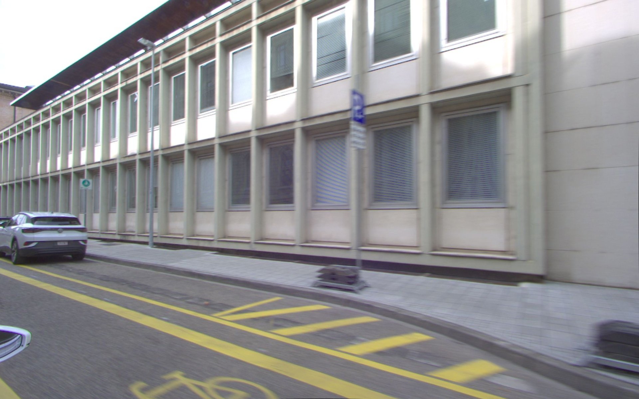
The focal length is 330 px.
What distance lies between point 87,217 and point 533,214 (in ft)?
70.7

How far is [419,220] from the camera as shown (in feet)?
27.0

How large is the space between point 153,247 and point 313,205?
807 cm

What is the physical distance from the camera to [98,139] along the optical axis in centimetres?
1909

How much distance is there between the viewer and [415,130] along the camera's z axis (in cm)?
833

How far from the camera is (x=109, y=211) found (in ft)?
58.9

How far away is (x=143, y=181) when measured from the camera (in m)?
15.7

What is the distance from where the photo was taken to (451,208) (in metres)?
7.79

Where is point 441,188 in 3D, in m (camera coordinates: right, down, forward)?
(2.96, -0.40, 7.95)

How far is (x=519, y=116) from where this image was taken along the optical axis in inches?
266

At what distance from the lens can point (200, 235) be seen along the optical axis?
13.3 meters

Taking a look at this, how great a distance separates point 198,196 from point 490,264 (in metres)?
10.9

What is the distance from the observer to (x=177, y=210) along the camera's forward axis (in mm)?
14187

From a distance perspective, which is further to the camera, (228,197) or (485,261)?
(228,197)

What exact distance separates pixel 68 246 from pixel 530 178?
520 inches

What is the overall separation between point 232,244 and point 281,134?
13.7 ft

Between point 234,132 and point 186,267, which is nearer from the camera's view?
point 186,267

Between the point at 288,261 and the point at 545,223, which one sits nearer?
the point at 545,223

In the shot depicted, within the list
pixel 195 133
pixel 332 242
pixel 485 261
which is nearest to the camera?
pixel 485 261

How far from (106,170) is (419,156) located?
17199mm

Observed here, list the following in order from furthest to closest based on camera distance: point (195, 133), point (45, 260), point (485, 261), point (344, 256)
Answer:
point (195, 133)
point (45, 260)
point (344, 256)
point (485, 261)

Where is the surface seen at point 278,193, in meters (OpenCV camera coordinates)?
(-1.53, -0.42, 11.90)

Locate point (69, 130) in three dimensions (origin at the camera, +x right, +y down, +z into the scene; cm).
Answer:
(-1642, -474, 2139)
